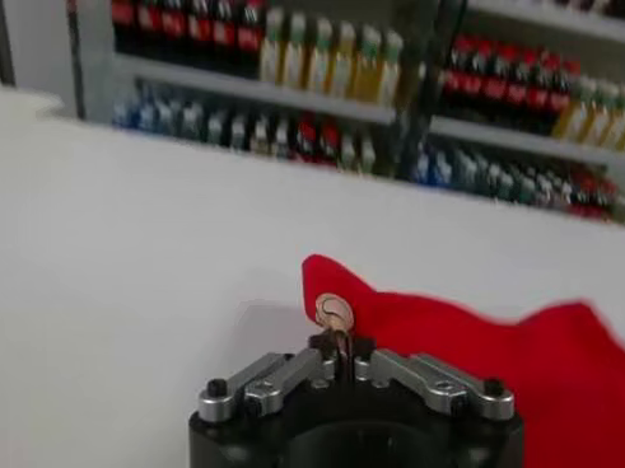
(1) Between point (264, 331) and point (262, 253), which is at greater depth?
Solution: point (262, 253)
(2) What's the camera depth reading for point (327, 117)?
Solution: 1.5 m
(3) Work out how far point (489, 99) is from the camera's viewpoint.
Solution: 1.3 m
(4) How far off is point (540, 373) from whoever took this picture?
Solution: 0.3 m
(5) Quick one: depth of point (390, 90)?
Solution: 1.3 m
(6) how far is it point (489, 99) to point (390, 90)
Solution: 0.3 m
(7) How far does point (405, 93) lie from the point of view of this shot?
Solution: 1.2 m
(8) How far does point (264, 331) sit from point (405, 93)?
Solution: 1.1 m
